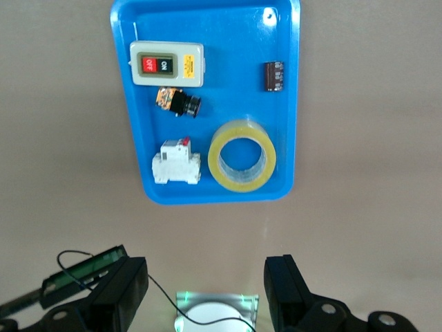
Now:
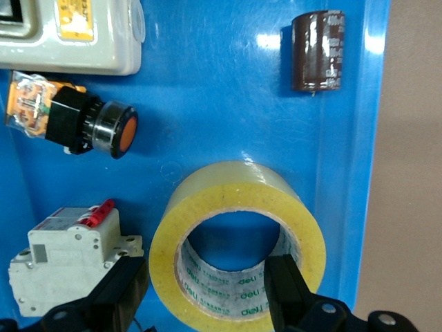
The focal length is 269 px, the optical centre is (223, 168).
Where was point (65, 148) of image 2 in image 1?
[176, 114]
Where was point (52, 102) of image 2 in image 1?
[173, 97]
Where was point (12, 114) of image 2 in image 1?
[157, 101]
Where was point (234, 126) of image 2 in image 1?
[240, 104]
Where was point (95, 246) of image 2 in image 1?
[185, 153]
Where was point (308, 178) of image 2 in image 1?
[273, 127]
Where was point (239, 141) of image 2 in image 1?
[243, 111]
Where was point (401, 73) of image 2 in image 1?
[312, 81]
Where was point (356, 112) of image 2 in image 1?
[288, 99]
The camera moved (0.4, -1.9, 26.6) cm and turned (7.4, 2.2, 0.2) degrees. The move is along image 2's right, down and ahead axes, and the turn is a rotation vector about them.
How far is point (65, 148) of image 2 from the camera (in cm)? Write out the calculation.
Match in image 1: (176, 114)
Lens distortion: small
Without the rotation = (176, 114) rotated by (-7.4, -2.2, -0.2) degrees = (166, 149)
Shift in x = 166 - 65 = 101 px
Pixels from centre = 166 - 223 = -57 px
Depth = (focal length * move right - pixels from centre * move ahead) / shift = (269 * 0.4 - (-57) * 26.6) / 101 = (107.6 - (-1516.2)) / 101 = 1623.8 / 101 = 16.1 cm
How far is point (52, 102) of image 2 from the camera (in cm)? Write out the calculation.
Match in image 1: (173, 97)
Lens distortion: small
Without the rotation = (173, 97) rotated by (-7.4, -2.2, -0.2) degrees = (163, 133)
Shift in x = 163 - 52 = 111 px
Pixels from centre = 163 - 223 = -60 px
Depth = (focal length * move right - pixels from centre * move ahead) / shift = (269 * 0.4 - (-60) * 26.6) / 111 = (107.6 - (-1596)) / 111 = 1703.6 / 111 = 15.3 cm
